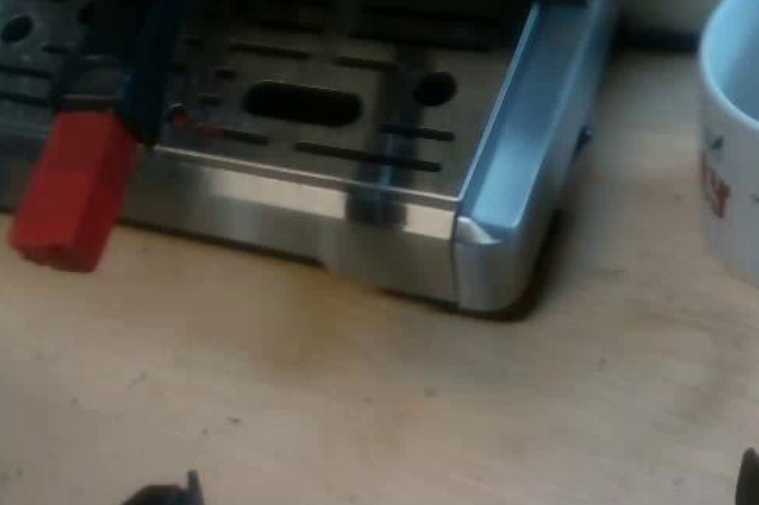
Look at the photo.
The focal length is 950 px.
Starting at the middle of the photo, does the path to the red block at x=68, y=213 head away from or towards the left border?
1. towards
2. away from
1
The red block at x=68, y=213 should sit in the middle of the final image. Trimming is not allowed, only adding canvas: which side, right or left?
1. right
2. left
2
